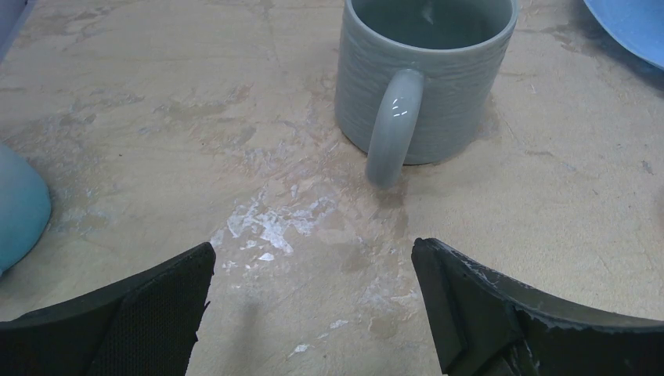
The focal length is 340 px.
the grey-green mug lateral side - right
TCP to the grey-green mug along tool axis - 7.0 cm
